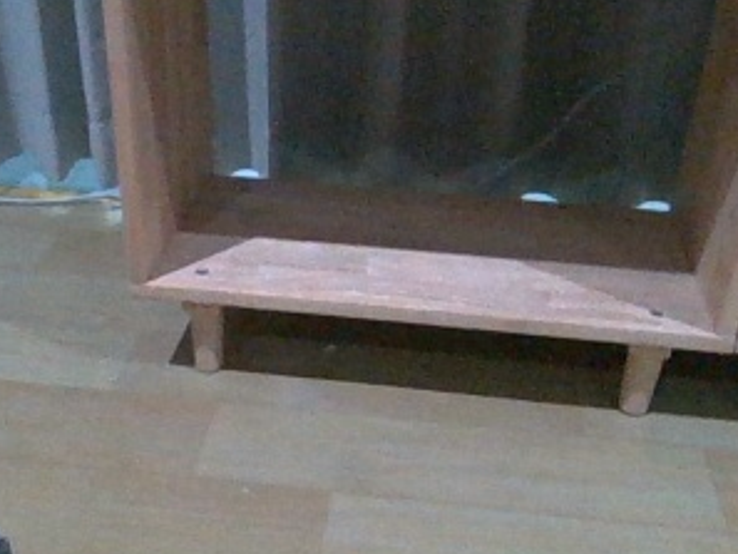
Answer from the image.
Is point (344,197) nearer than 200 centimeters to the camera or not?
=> yes
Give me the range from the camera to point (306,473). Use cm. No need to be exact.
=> 93 centimeters or so.
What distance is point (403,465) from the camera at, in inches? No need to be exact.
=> Depth: 37 inches.
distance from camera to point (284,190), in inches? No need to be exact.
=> Around 46 inches.
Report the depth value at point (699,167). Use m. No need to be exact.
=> Around 1.07 meters.
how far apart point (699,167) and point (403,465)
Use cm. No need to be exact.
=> About 45 centimeters, straight-line.
